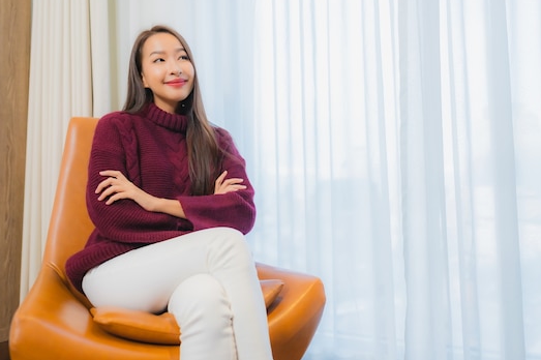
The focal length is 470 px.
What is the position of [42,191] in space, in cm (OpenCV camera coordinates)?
(-100, 5, 210)

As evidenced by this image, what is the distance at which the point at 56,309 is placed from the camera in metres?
1.15

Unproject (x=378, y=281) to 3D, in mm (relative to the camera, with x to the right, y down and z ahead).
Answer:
(357, 338, 1529)

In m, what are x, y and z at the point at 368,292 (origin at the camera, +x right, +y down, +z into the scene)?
(0.34, 0.39, 1.59)

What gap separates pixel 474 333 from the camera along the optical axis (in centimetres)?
135

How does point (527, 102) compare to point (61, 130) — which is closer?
point (527, 102)

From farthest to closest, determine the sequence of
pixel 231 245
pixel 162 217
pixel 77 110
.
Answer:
1. pixel 77 110
2. pixel 162 217
3. pixel 231 245

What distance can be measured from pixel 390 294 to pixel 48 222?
149cm

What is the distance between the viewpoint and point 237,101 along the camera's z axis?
1851mm

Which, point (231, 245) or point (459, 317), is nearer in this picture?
point (231, 245)

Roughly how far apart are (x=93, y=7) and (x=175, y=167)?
0.99 meters

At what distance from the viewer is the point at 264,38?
179 cm

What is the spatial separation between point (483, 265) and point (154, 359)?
97 cm

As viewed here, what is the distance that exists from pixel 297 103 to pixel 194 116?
38 cm

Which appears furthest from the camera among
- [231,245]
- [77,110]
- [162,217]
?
[77,110]

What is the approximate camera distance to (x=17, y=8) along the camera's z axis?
2.16 m

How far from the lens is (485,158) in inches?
54.0

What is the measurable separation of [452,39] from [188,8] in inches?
41.8

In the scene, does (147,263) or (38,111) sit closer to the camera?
(147,263)

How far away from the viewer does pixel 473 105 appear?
1396mm

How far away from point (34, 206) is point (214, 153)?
1028 millimetres

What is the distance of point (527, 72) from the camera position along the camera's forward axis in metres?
1.33

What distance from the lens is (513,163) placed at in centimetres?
130
